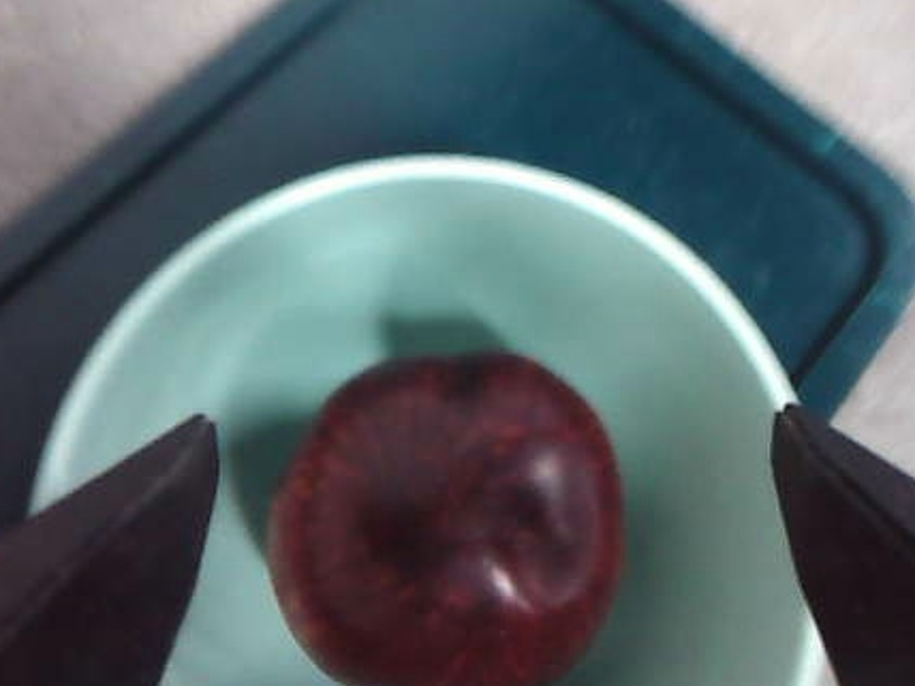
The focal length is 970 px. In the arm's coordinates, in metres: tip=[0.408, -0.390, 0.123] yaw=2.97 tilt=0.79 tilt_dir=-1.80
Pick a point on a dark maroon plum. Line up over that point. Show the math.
Dark maroon plum: pixel (447, 528)
Spot straight below the gripper: (493, 478)
Error right in the image ≈ -0.007 m
Error up in the image ≈ -0.007 m
Image right, in the arm's axes = (cos(yaw), sin(yaw)) = (cos(2.97), sin(2.97)) = (-0.985, 0.171)
Image up, in the arm's axes = (-sin(yaw), cos(yaw)) = (-0.171, -0.985)
Move = error right · image right + error up · image up = -0.007 · (-0.985, 0.171) + (-0.007) · (-0.171, -0.985) = (0.008, 0.006) m
Target = tip + move = (0.408, -0.390) + (0.008, 0.006) = (0.416, -0.384) m
Length of the move = √(0.008² + 0.006²) = 0.010 m
Lined up already (within 0.02 m)? 0.010 < 0.02, so yes
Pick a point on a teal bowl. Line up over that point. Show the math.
Teal bowl: pixel (655, 289)
Spot straight below the gripper: (493, 478)
Error right in the image ≈ 0.031 m
Error up in the image ≈ 0.037 m
Image right, in the arm's axes = (cos(yaw), sin(yaw)) = (cos(2.97), sin(2.97)) = (-0.985, 0.171)
Image up, in the arm's axes = (-sin(yaw), cos(yaw)) = (-0.171, -0.985)
Move = error right · image right + error up · image up = 0.031 · (-0.985, 0.171) + 0.037 · (-0.171, -0.985) = (-0.037, -0.031) m
Target = tip + move = (0.408, -0.390) + (-0.037, -0.031) = (0.371, -0.421) m
Length of the move = √((-0.037)² + (-0.031)²) = 0.048 m
Lined up already (within 0.02 m)? 0.048 ≥ 0.02, so no
